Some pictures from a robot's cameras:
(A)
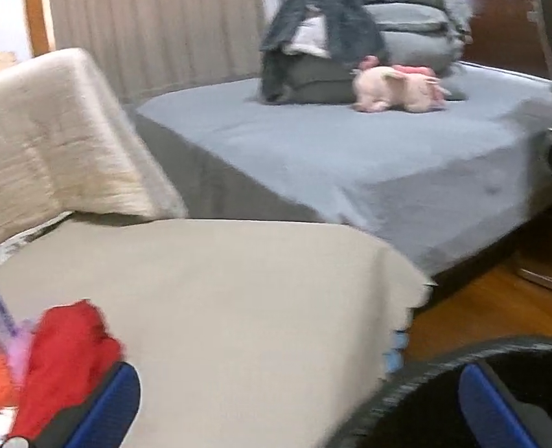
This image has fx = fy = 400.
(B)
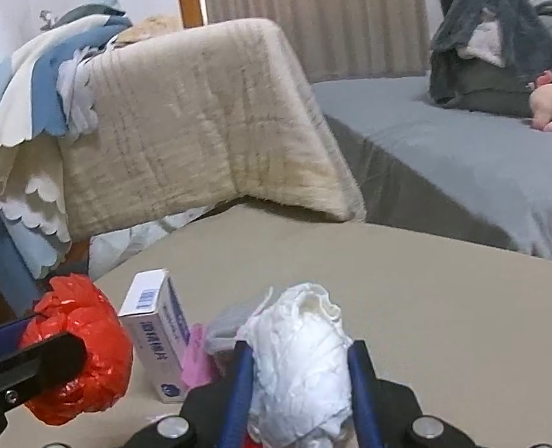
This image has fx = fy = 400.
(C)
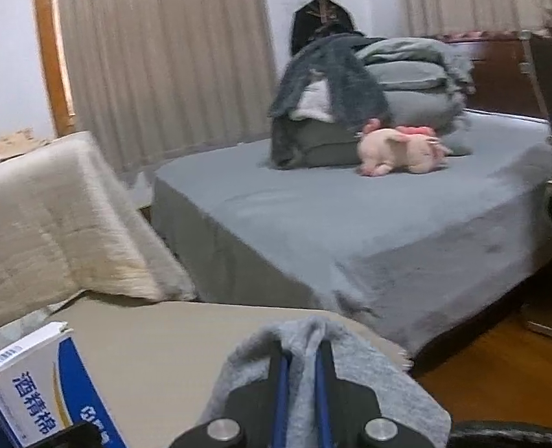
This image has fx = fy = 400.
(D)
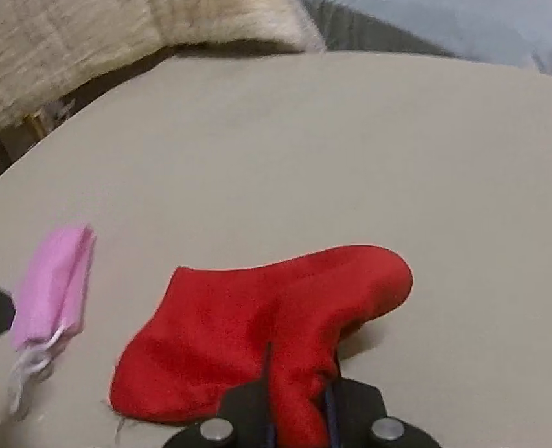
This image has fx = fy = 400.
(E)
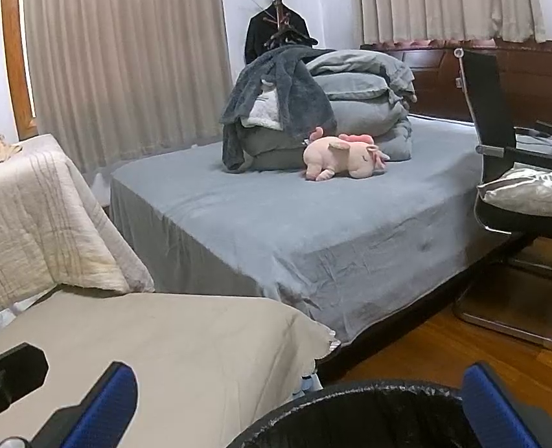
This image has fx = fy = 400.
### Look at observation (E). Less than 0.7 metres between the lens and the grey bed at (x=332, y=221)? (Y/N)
N

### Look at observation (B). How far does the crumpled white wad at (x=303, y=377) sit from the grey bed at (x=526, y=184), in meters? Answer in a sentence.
That's roughly 0.722 metres.

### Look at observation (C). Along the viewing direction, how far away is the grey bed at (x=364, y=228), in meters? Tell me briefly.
Looks like 0.877 metres.

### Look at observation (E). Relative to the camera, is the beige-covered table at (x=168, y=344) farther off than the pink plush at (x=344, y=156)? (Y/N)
N

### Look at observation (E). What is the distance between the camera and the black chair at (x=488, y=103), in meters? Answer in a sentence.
Its depth is about 1.135 metres.

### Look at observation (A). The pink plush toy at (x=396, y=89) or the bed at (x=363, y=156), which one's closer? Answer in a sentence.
The bed sits closer.

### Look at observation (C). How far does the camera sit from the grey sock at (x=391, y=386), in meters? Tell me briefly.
0.113 metres from the camera.

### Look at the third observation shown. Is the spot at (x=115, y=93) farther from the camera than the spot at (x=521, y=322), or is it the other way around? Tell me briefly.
The spot at (x=115, y=93), I'd say.

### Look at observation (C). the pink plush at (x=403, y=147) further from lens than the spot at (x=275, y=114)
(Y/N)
N

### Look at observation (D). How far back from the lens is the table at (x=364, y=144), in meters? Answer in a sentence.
The table at (x=364, y=144) sits about 0.241 metres away.

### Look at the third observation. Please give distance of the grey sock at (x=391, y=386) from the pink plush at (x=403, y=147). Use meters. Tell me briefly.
About 1.223 metres.

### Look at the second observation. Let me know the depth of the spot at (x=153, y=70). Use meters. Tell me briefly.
Roughly 0.515 metres.

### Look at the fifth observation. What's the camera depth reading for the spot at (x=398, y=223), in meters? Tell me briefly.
1.088 metres.

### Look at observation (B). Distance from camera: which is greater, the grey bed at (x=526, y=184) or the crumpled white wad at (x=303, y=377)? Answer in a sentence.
The grey bed is the farther one.

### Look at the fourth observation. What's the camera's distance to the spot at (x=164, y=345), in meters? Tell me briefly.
About 0.144 metres.

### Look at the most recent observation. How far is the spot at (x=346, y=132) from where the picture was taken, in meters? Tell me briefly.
1.555 metres.

